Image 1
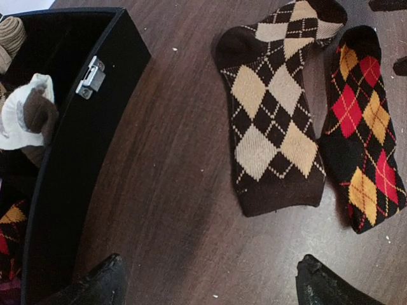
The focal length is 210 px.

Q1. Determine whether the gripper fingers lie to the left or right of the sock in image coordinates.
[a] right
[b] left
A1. b

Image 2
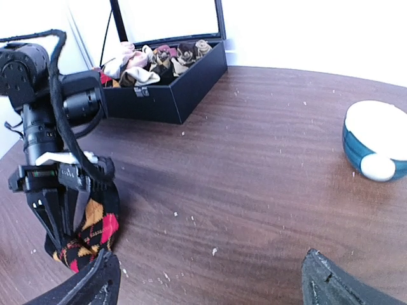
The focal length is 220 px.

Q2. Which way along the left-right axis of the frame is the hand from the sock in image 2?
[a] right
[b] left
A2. a

